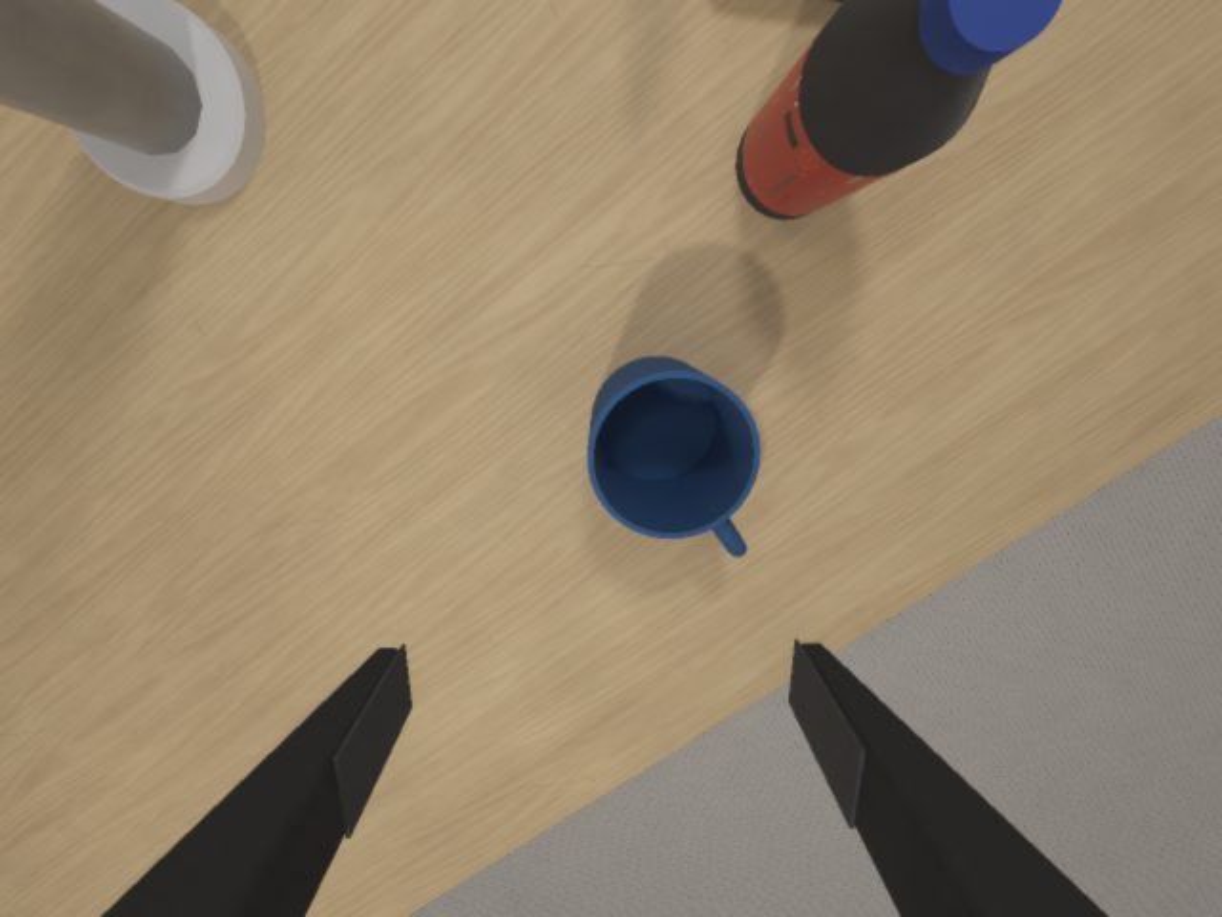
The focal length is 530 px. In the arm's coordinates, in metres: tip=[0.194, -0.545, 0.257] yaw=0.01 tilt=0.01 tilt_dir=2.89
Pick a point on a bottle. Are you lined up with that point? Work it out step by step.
Bottle: at (877, 96)
Where the gripper would land: (602, 443)
Offset right in the image ≈ 0.087 m
Offset up in the image ≈ 0.141 m
Image right, in the arm's axes = (cos(yaw), sin(yaw)) = (cos(0.01), sin(0.01)) = (1.000, 0.010)
Image up, in the arm's axes = (-sin(yaw), cos(yaw)) = (-0.010, 1.000)
Move = offset right × image right + offset up × image up = 0.087 × (1.000, 0.010) + 0.141 × (-0.010, 1.000) = (0.086, 0.142) m
New position = tip + move = (0.194, -0.545) + (0.086, 0.142) = (0.280, -0.403) m
Length of the move = √(0.086² + 0.142²) = 0.166 m
Lined up (within 0.02 m)? 0.166 ≥ 0.02, so no
